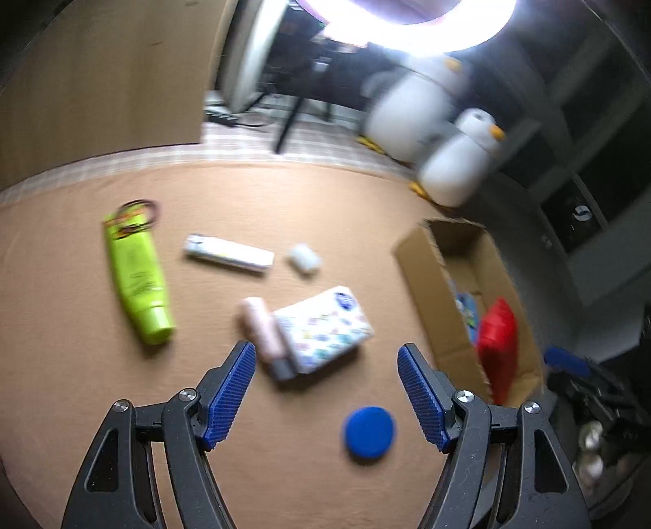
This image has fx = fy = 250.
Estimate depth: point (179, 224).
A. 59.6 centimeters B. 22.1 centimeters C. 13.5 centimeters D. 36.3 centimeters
B. 22.1 centimeters

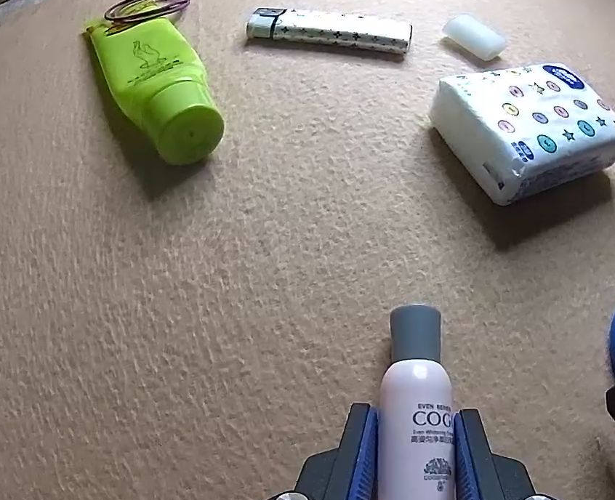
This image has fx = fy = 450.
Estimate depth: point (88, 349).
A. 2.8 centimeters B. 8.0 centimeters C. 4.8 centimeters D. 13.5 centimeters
D. 13.5 centimeters

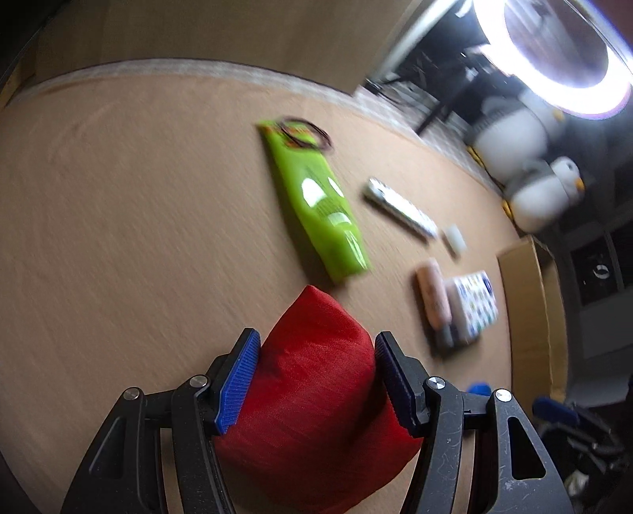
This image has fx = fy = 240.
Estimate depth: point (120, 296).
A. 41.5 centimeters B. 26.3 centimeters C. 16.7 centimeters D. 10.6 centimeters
D. 10.6 centimeters

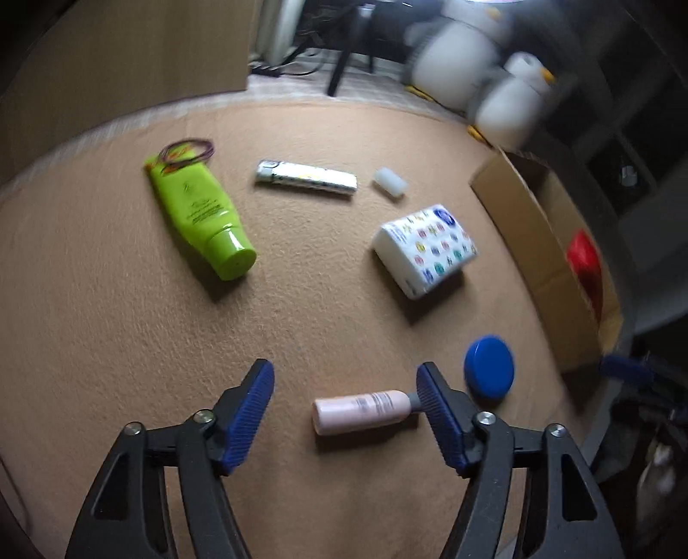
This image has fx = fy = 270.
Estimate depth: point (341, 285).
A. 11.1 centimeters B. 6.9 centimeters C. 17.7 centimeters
C. 17.7 centimeters

